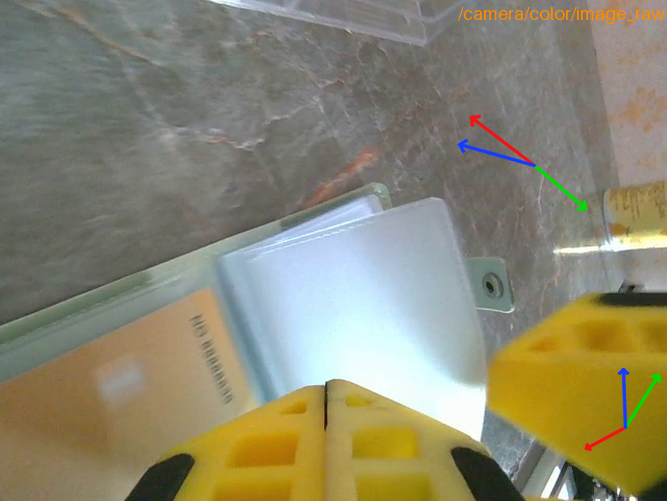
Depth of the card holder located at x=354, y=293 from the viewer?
13.8 cm.
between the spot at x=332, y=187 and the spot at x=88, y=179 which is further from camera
The spot at x=332, y=187.
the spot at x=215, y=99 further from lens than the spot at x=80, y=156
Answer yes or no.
Yes.
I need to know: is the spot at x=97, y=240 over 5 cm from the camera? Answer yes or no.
Yes.
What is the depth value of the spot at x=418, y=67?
20.8 cm.
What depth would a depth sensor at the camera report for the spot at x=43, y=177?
8.9 cm.
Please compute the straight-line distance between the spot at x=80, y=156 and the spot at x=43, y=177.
1.0 cm.
